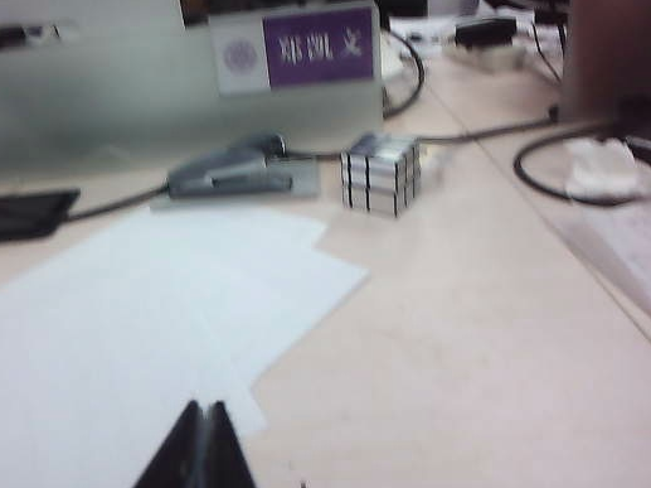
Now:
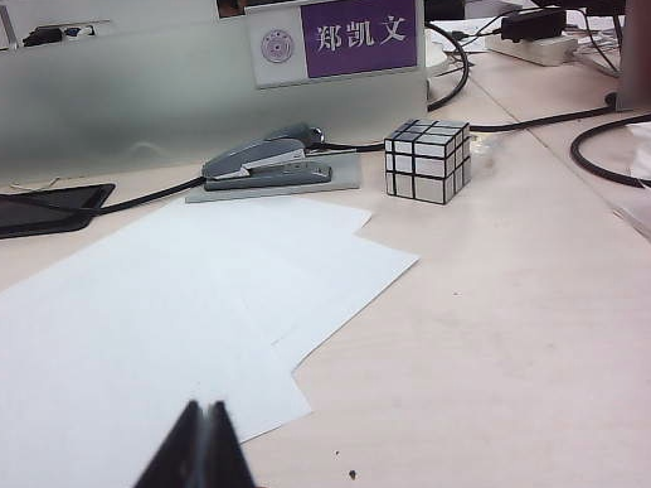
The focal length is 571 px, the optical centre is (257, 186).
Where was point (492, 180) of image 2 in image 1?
[441, 193]
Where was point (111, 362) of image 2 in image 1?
[80, 378]
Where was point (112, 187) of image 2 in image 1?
[78, 193]
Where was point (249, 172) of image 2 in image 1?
[213, 182]
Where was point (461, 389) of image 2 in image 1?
[403, 402]
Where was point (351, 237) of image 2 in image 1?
[309, 251]
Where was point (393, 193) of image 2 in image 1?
[349, 205]
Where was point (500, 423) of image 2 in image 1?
[436, 434]
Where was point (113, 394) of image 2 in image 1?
[83, 409]
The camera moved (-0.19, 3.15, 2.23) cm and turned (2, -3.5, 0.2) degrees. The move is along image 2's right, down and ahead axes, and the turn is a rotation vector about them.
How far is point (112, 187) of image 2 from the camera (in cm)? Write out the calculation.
In image 1: (78, 193)
Lens distortion: small
With the camera's turn undone = (78, 193) rotated by (-2, 3.5, -0.2) degrees = (116, 213)
Shift in y = 213 - 187 = 26 px
Pixels from centre = 213 - 186 = 27 px
Depth = (focal length * move down - pixels from centre * move ahead) / shift = (571 * 3.15 - 27 * 2.23) / 26 = (1798.65 - 60.21) / 26 = 1738.44 / 26 = 66.9 cm
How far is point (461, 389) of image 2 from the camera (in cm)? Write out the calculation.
In image 1: (403, 402)
Lens distortion: small
With the camera's turn undone = (403, 402) rotated by (-2, 3.5, -0.2) degrees = (444, 429)
Shift in y = 429 - 389 = 40 px
Pixels from centre = 429 - 186 = 243 px
Depth = (focal length * move down - pixels from centre * move ahead) / shift = (571 * 3.15 - 243 * 2.23) / 40 = (1798.65 - 541.89) / 40 = 1256.76 / 40 = 31.4 cm
